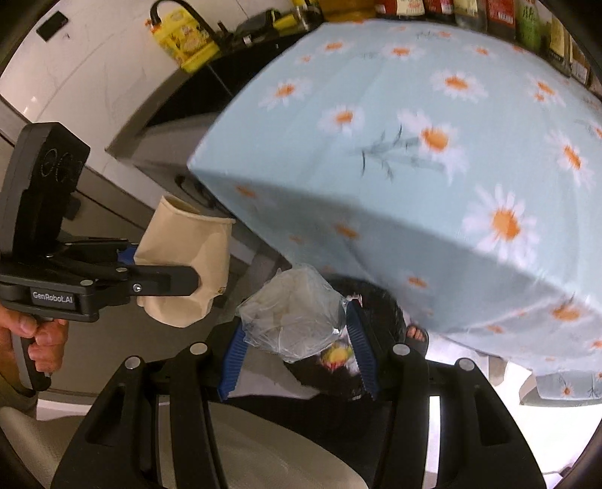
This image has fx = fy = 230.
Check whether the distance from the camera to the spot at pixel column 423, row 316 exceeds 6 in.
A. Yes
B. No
A. Yes
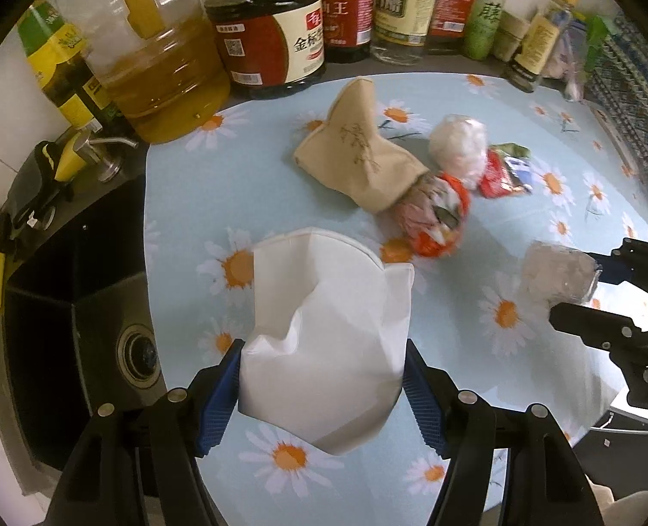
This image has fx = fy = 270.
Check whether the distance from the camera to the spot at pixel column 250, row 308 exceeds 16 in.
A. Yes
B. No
B. No
